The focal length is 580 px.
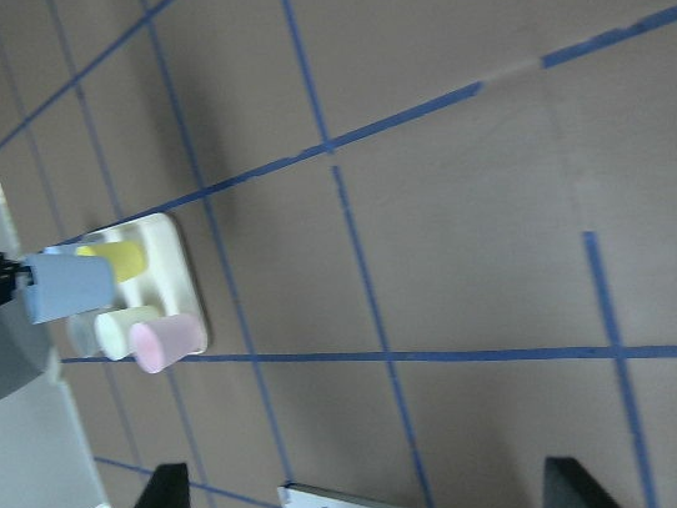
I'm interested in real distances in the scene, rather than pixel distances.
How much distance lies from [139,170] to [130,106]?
3.87 inches

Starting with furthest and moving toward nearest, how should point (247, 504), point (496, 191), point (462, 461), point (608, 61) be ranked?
point (247, 504) > point (462, 461) > point (496, 191) > point (608, 61)

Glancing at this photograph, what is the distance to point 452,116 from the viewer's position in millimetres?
526

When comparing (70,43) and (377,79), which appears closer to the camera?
(377,79)

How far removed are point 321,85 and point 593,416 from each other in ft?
1.372

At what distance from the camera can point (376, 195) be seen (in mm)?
608

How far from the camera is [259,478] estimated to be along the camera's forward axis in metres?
0.883

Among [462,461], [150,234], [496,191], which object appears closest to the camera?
[496,191]

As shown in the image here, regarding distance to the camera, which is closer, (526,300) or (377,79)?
(526,300)

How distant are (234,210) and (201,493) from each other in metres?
0.559

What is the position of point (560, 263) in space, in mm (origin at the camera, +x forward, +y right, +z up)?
(493, 187, -8)

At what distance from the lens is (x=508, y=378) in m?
0.555

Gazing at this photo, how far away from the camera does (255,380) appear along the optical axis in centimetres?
82.6

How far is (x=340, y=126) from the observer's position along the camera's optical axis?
0.617 metres

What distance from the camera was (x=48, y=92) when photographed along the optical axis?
1052 mm

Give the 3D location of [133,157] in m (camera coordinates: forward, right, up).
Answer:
(0.917, -0.328, 0.154)

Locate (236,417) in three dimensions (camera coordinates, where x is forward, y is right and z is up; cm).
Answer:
(88.3, -15.7, -25.2)

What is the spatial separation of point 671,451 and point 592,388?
0.242ft

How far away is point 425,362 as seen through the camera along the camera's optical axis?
2.031 feet

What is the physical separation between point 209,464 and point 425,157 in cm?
69.3

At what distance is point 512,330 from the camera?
54.0 centimetres

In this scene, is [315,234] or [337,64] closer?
[337,64]

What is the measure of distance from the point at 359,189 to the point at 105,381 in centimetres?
86.0
